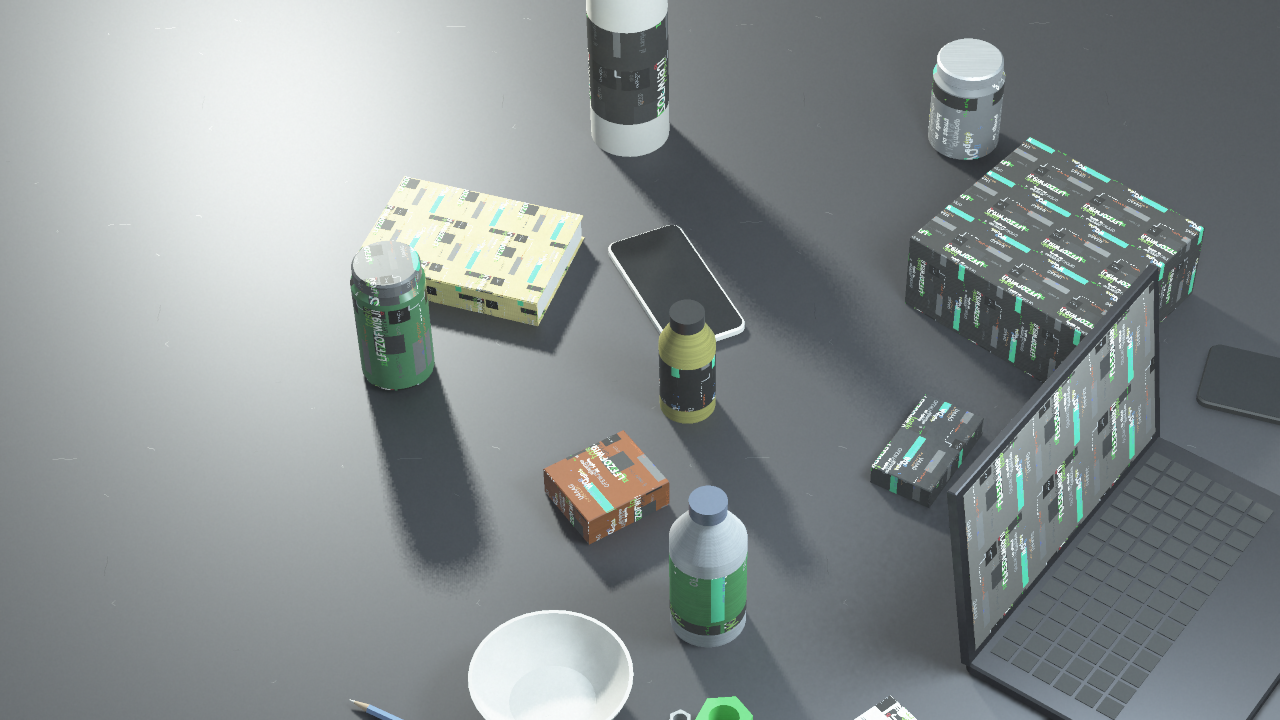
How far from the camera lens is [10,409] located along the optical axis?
2.20 m

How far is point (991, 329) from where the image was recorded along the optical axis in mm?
2209

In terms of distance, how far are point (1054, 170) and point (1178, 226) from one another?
12.6 centimetres

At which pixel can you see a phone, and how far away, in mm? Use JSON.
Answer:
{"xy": [672, 278], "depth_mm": 2291}

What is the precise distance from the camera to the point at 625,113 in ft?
7.82

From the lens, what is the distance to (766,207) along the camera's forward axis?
7.771 ft

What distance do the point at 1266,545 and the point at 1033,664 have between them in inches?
9.27

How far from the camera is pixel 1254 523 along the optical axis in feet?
6.79

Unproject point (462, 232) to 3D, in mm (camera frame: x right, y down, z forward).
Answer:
(-163, -117, 2310)

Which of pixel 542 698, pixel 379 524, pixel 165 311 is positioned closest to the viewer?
pixel 542 698

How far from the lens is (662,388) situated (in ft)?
7.10

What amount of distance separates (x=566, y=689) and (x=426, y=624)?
134 millimetres

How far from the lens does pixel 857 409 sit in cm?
218.4

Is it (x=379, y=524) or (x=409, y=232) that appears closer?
(x=379, y=524)

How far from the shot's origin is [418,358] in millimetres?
2185

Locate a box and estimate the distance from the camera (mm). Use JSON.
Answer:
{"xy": [927, 450], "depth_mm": 2120}

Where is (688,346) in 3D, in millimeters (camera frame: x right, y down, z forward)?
(41, -11, 2117)

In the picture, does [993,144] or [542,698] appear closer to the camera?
[542,698]

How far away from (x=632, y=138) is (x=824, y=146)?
7.34 inches
